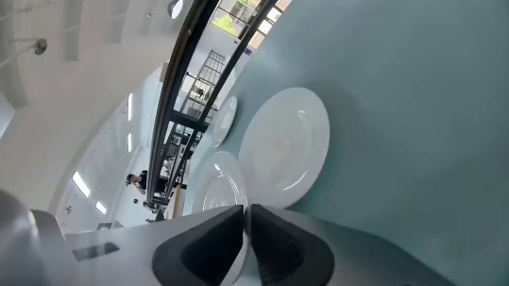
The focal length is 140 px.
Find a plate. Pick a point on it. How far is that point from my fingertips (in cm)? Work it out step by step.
Where the fingertips would meet: pixel (238, 203), depth: about 10.7 cm
Plate: pixel (223, 121), depth: about 41.9 cm
Forward = object depth - fingertip depth = 41.9 - 10.7 = 31.2 cm
Right of the fingertips: about -6.6 cm
Down from the fingertips: about -9.9 cm
Straight-line distance = sqrt(forward^2 + right^2 + down^2) = sqrt(31.2^2 + (-6.6)^2 + (-9.9)^2) = 33.4 cm
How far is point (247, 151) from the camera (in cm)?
22.1
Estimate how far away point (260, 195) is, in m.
0.163
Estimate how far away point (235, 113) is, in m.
0.360
